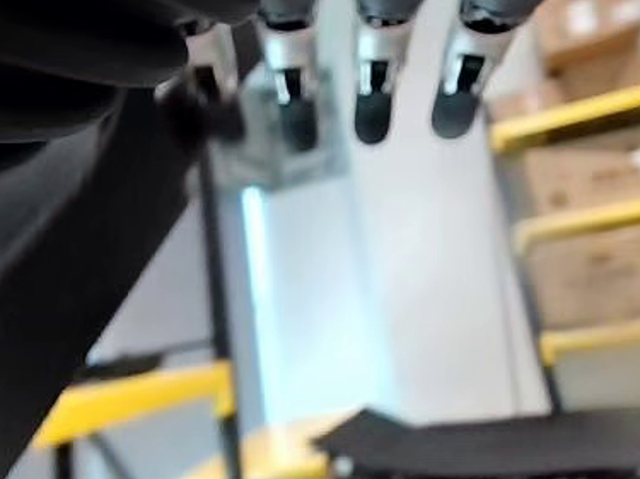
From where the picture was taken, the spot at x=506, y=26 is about 9.5 cm away.
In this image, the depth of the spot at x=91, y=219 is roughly 14.5 cm.
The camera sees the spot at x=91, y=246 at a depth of 14.9 cm.
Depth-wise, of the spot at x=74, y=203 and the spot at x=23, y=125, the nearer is the spot at x=23, y=125.
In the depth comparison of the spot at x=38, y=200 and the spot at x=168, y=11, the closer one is the spot at x=168, y=11.
